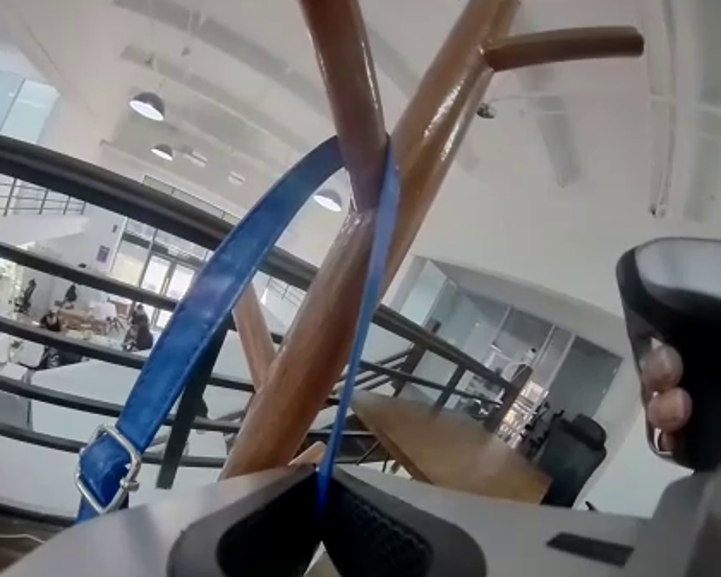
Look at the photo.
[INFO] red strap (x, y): not visible
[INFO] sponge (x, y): not visible
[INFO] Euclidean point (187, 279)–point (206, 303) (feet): 25
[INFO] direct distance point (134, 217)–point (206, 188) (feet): 21
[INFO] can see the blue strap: YES
